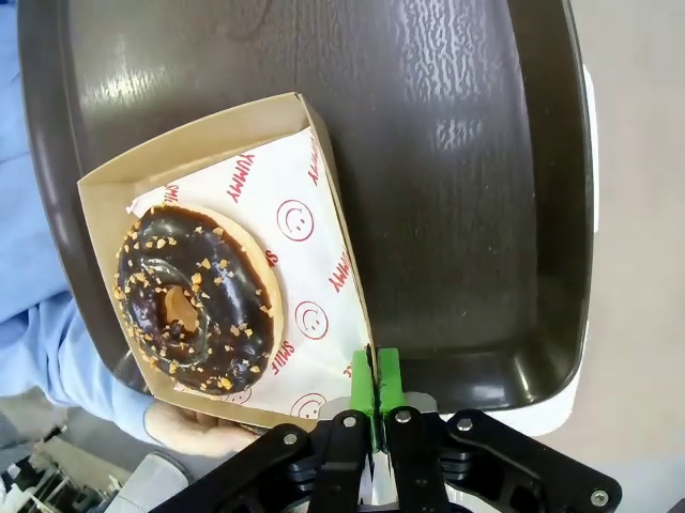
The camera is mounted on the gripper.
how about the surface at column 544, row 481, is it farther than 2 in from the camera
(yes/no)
yes
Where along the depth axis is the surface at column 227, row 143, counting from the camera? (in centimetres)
~15.2 cm
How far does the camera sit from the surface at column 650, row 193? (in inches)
~12.1 in
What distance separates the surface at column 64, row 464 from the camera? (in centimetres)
~356.9 cm
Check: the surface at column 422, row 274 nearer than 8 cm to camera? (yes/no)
no
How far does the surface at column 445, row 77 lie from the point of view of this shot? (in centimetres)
~16.2 cm
